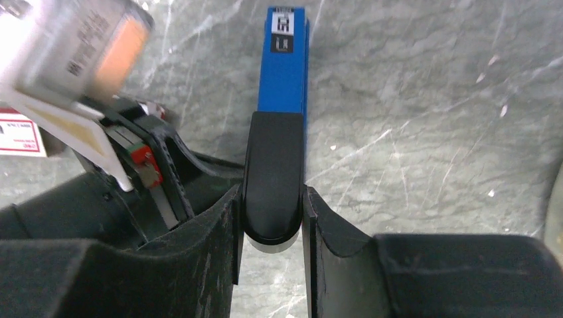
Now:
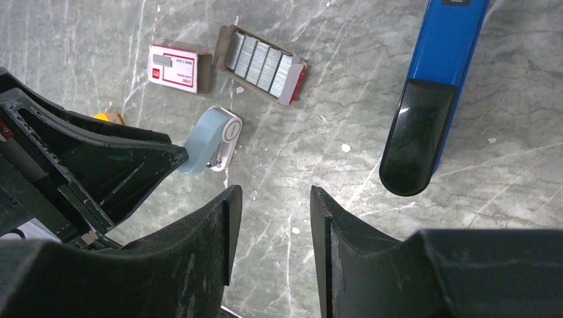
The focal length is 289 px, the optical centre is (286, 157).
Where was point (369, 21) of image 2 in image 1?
[213, 63]
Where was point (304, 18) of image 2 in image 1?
[150, 66]
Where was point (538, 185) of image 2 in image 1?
[370, 174]
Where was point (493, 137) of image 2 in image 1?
[333, 145]
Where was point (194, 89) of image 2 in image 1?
[42, 153]
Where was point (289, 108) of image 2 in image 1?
hidden
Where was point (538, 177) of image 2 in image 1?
[368, 168]
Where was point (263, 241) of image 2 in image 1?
hidden
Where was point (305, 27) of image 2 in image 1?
[153, 74]
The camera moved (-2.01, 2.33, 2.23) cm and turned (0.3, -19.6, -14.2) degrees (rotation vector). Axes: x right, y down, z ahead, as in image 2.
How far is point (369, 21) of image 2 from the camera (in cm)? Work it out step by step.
Match in image 1: (213, 63)
Lens distortion: small
With the camera's turn undone = (213, 63) rotated by (-0.3, 19.6, 14.2) degrees = (337, 63)
Disparity in y = 63 - 21 = 42 px
Pixels from centre = 63 - 157 = -94 px
Depth = (focal length * move down - pixels from centre * move ahead) / disparity = (289 * 2.33 - (-94) * 2.23) / 42 = (673.37 - (-209.62)) / 42 = 882.99 / 42 = 21.0 cm
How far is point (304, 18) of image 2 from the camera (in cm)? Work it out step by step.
Match in image 1: (150, 66)
Lens distortion: small
With the camera's turn undone = (150, 66) rotated by (-0.3, 19.6, 14.2) degrees = (280, 58)
Disparity in y = 58 - 18 = 40 px
Pixels from centre = 58 - 157 = -99 px
Depth = (focal length * move down - pixels from centre * move ahead) / disparity = (289 * 2.33 - (-99) * 2.23) / 40 = (673.37 - (-220.77)) / 40 = 894.14 / 40 = 22.4 cm
